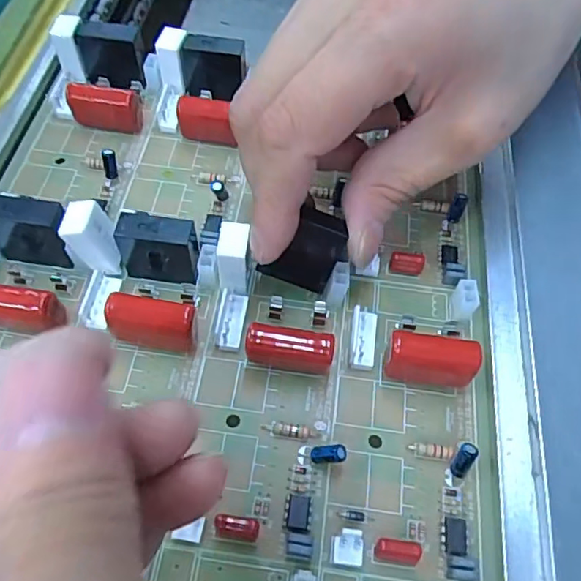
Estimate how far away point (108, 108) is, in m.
0.222
